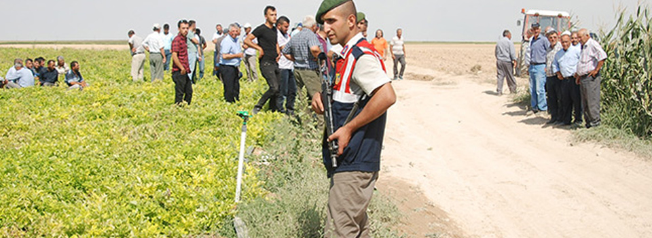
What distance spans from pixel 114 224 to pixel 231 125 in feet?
16.3

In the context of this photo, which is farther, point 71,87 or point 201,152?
point 71,87

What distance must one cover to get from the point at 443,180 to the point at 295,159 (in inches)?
92.1

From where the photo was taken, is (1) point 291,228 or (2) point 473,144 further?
(2) point 473,144

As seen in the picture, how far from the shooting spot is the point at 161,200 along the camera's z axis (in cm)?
586

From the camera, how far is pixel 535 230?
6520 millimetres

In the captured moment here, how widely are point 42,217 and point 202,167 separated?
1.86 metres

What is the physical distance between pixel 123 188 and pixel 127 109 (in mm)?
5454

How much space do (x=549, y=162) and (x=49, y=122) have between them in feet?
25.8

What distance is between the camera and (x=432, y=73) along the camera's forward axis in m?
26.8

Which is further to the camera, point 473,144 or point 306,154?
point 473,144

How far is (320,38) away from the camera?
969cm

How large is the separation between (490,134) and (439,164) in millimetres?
2491

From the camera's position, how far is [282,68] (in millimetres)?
10805

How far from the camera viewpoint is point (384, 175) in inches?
341

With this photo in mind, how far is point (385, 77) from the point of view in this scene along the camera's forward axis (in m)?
3.94

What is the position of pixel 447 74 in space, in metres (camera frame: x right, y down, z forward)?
(4.74, -1.73, 24.62)

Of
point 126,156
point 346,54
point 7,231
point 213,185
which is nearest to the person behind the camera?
point 346,54

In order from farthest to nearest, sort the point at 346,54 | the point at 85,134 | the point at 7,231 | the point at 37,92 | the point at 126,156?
1. the point at 37,92
2. the point at 85,134
3. the point at 126,156
4. the point at 7,231
5. the point at 346,54

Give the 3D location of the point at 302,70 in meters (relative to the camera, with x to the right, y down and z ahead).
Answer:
(-0.37, -0.76, 9.88)

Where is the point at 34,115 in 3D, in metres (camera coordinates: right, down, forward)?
(-5.04, -0.05, 10.96)

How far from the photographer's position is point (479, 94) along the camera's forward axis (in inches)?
648

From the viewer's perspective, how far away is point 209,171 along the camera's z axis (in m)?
6.82
